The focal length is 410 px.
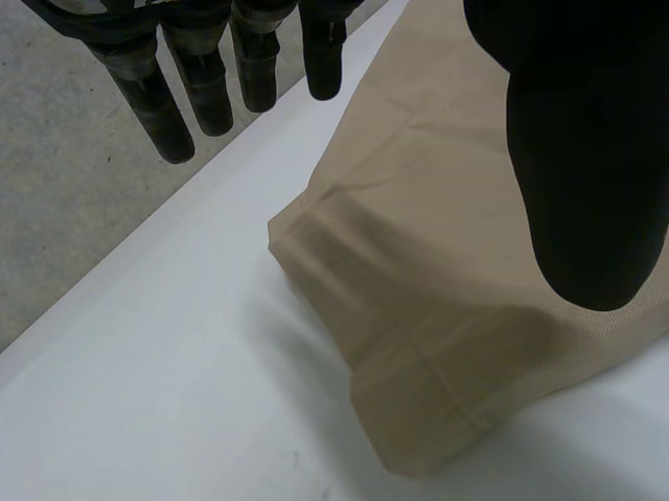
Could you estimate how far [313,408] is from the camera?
197 mm

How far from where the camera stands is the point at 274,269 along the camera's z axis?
1.001 ft

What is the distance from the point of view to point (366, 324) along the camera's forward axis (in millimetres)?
216

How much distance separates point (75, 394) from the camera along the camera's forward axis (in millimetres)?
348

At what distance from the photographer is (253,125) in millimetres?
683

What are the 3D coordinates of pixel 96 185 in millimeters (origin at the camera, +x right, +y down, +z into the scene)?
(-357, -103, 609)

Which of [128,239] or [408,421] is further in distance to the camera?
[128,239]

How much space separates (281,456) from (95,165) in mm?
575

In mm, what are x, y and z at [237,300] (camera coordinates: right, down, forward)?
(-72, 34, 304)

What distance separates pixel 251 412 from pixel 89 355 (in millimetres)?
260

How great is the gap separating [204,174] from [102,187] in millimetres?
151

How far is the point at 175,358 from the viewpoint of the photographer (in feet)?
0.974

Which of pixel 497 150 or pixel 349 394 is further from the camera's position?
pixel 497 150

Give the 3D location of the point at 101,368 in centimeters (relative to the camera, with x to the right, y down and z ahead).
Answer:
(-20.2, 10.0, 35.3)

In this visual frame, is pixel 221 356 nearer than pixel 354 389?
No

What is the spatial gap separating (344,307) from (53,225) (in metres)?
0.555

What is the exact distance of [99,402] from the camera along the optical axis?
313mm

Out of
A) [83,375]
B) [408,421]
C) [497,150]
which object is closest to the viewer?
[408,421]

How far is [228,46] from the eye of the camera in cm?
65.4

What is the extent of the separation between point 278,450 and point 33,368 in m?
0.416

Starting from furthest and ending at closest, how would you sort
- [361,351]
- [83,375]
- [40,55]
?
[40,55]
[83,375]
[361,351]

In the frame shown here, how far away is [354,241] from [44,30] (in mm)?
556

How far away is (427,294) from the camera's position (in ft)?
0.684
